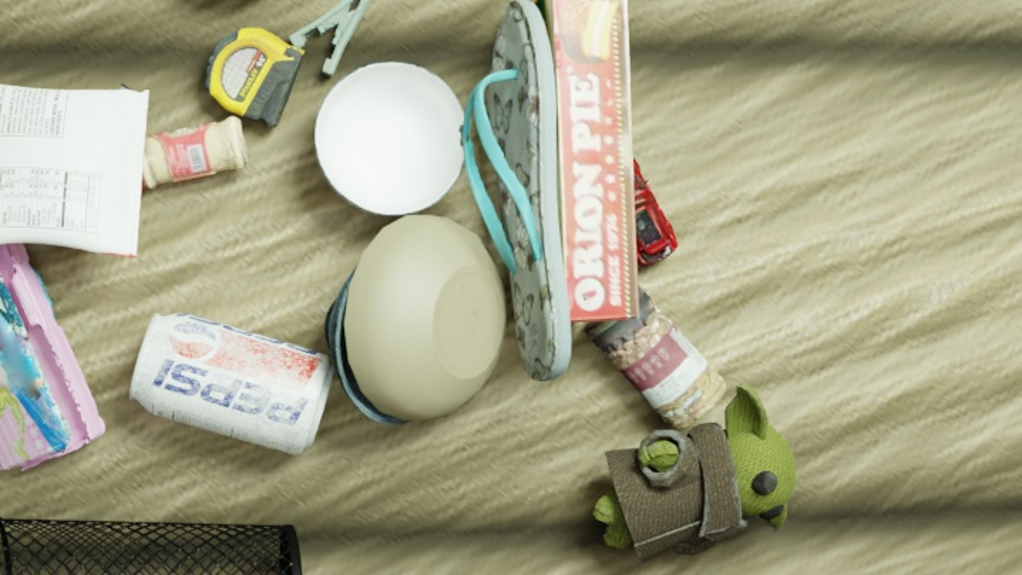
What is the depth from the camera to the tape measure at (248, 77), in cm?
97.5
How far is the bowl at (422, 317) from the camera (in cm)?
94.6
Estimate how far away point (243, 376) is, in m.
0.925
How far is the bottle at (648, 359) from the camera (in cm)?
100.6
